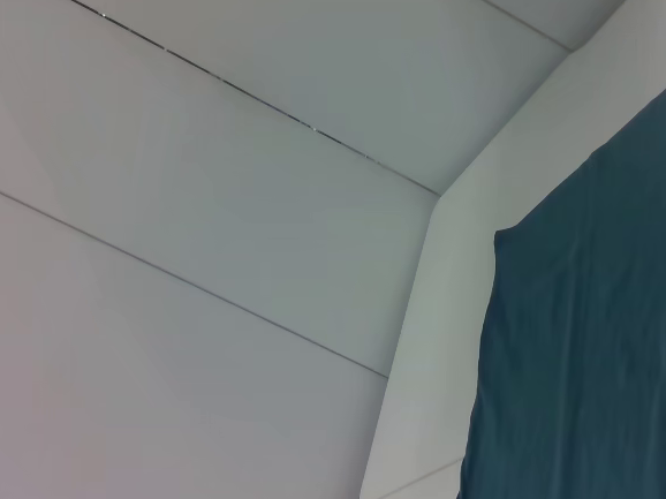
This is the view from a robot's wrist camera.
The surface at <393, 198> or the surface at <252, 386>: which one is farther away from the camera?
The surface at <393, 198>
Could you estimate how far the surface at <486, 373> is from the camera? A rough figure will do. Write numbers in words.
Seventy-five centimetres
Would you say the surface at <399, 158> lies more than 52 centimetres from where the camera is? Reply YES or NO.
YES
